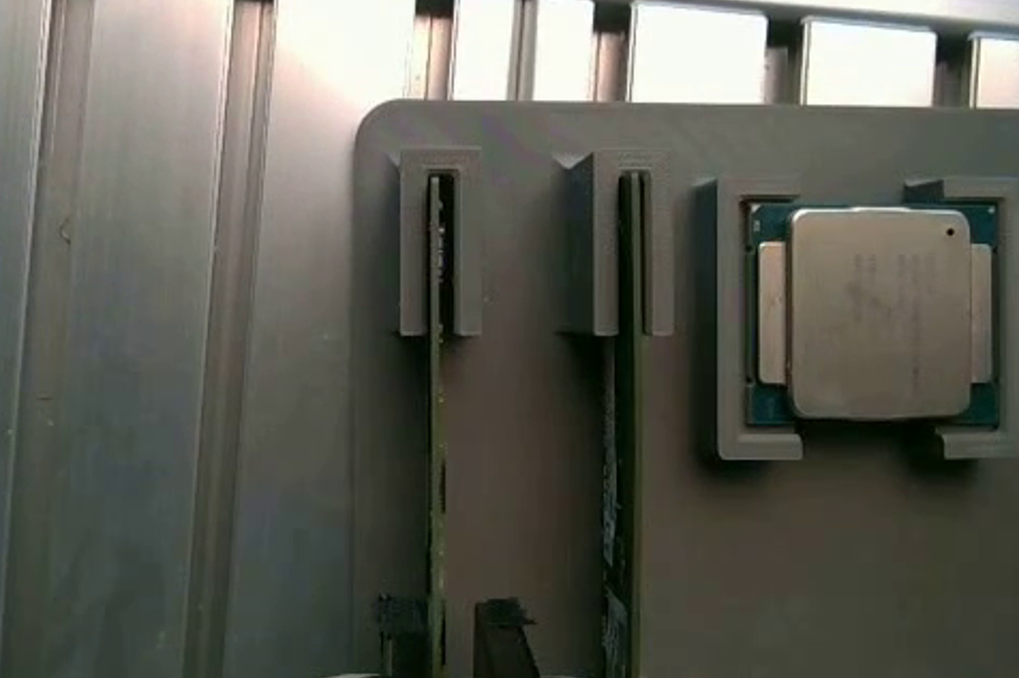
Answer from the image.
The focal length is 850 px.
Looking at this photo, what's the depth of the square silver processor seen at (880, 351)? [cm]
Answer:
The square silver processor seen at (880, 351) is at a depth of 16.8 centimeters.
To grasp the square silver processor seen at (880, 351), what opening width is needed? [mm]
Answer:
The real width of the square silver processor seen at (880, 351) is roughly 38 millimeters.
